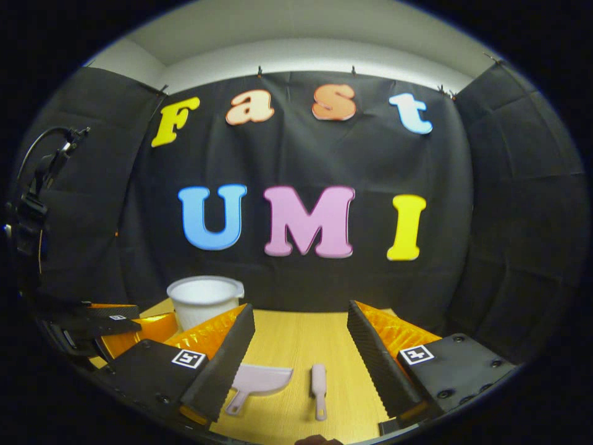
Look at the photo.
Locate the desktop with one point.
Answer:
(300, 340)
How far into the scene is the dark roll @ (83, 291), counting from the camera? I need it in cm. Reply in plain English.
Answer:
I don't see any dark roll in this image.
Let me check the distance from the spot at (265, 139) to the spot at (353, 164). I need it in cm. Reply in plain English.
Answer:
As the crow flies, the spot at (265, 139) to the spot at (353, 164) is 28.6 cm.
